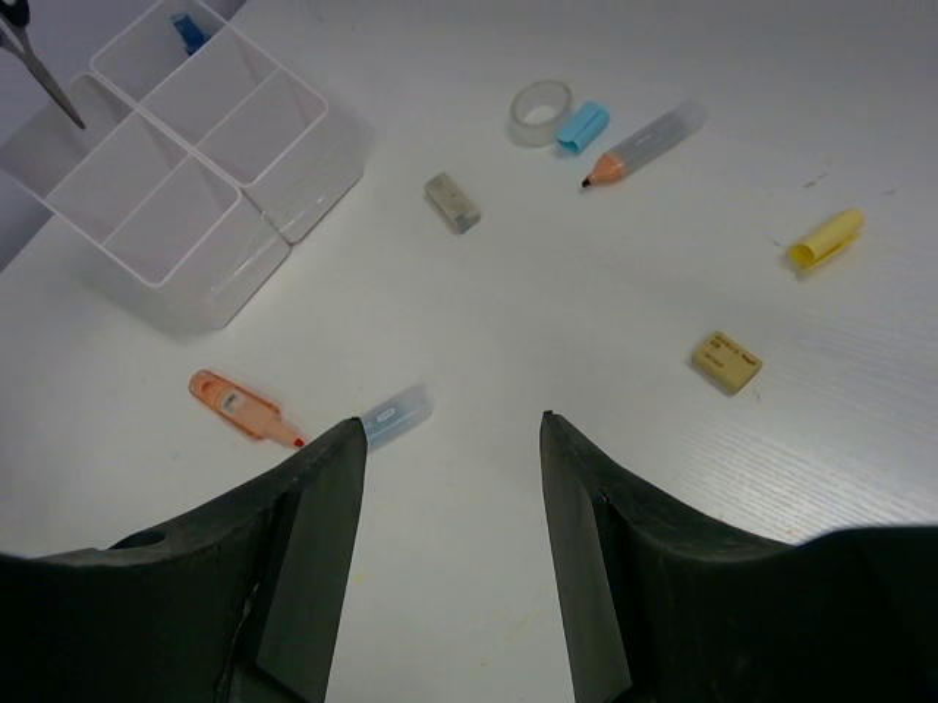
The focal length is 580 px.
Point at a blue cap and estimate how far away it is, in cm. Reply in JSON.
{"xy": [582, 123], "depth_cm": 42.8}
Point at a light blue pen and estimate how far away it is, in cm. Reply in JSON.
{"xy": [397, 415], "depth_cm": 37.0}
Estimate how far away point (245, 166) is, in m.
0.45
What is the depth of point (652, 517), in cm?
8.3
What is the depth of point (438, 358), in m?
0.39
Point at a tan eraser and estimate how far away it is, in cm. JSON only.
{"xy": [729, 362], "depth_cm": 32.8}
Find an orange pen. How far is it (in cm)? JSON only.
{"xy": [238, 406], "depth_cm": 40.6}
